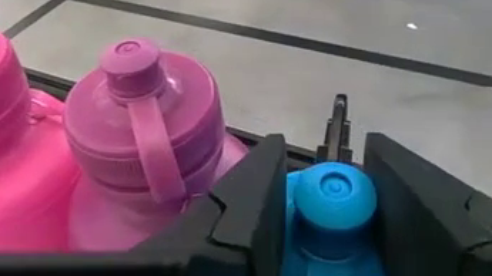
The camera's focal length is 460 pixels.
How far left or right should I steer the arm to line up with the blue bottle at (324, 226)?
Left by 3 millimetres
